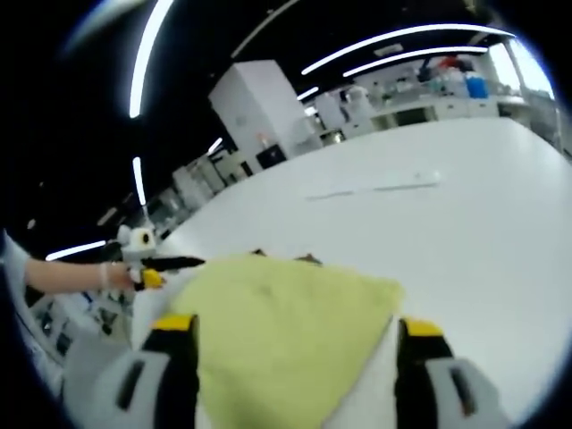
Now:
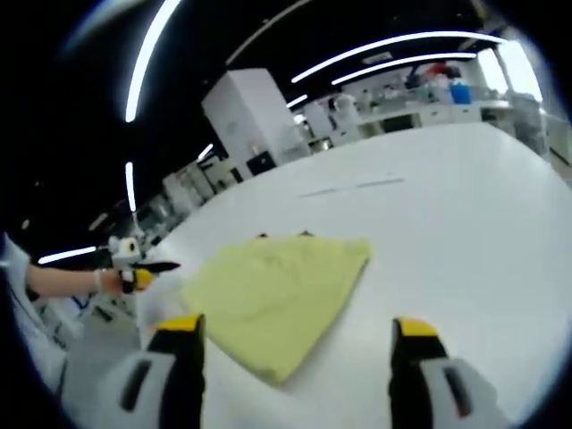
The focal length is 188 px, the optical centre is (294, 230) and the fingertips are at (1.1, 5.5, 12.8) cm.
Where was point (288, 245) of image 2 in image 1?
[289, 274]
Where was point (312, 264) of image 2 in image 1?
[322, 310]
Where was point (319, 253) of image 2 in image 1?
[330, 294]
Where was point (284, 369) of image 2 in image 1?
out of view
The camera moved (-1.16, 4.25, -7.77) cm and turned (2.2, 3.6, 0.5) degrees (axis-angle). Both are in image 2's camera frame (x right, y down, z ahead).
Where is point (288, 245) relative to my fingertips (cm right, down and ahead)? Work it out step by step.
Match in image 1: (289, 274)
Lens distortion: small
With the camera's turn undone = (289, 274) rotated by (-2.2, -3.6, -0.5) degrees = (277, 282)
Parallax in y = 282 - 245 = 37 px
Pixels from centre = 282 - 230 = 52 px
Depth = (focal length * move down - pixels from centre * move ahead) / parallax = (188 * 4.25 - 52 * (-7.77)) / 37 = (799 - (-404.04)) / 37 = 1203.04 / 37 = 32.5 cm
Right of the camera = (x - centre x) * depth / focal length = (288 - 294) * 32.5 / 188 = -1.0 cm
Down from the camera = (y - centre y) * depth / focal length = (245 - 230) * 32.5 / 188 = 2.6 cm
From the fingertips = (right, down, depth) - fingertips = (-1.0, 2.6, 32.5) - (1.1, 5.5, 12.8) = (-2.1, -2.9, 19.7) cm
Between the fingers? no
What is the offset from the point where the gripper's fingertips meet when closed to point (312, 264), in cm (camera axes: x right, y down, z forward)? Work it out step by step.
Match in image 1: (322, 310)
Lens distortion: too large to triangulate
Depth by eye: about 25.1 cm
Right of the camera = (x - centre x) * depth / focal length = (312 - 294) * 25.1 / 188 = 2.4 cm
Down from the camera = (y - centre y) * depth / focal length = (264 - 230) * 25.1 / 188 = 4.5 cm
From the fingertips = (right, down, depth) - fingertips = (2.4, 4.5, 25.1) - (1.1, 5.5, 12.8) = (1.3, -1.0, 12.3) cm
Between the fingers? no
